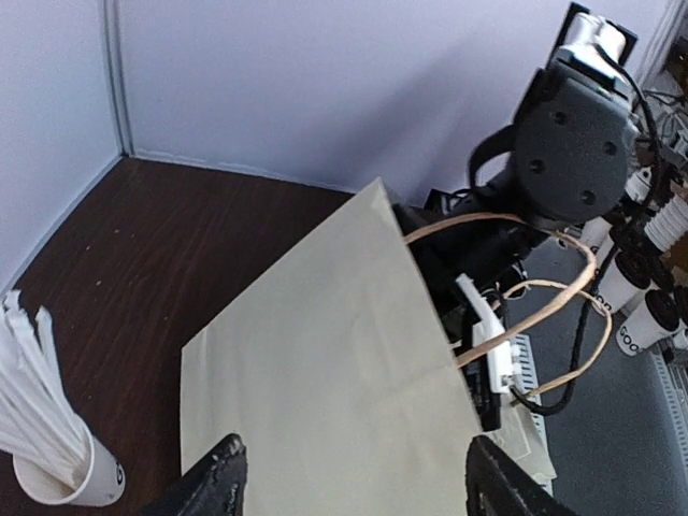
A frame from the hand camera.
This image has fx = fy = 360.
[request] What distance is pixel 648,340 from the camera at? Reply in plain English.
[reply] The distance between the lens and pixel 648,340 is 49 centimeters.
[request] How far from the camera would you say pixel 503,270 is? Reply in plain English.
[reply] In camera coordinates, pixel 503,270 has a depth of 22 centimeters.
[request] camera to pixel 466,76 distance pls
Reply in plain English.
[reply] Relative to the camera, pixel 466,76 sits at a depth of 56 centimeters.
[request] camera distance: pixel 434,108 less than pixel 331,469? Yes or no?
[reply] no
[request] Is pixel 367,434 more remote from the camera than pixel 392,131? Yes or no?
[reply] no
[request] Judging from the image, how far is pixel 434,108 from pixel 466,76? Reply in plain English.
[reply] In the real scene, pixel 434,108 and pixel 466,76 are separated by 8 centimeters, point to point.
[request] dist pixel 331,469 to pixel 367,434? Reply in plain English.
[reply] The Euclidean distance from pixel 331,469 to pixel 367,434 measures 3 centimeters.
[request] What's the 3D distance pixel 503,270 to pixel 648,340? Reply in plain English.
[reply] A string stretched from pixel 503,270 to pixel 648,340 would measure 53 centimeters.
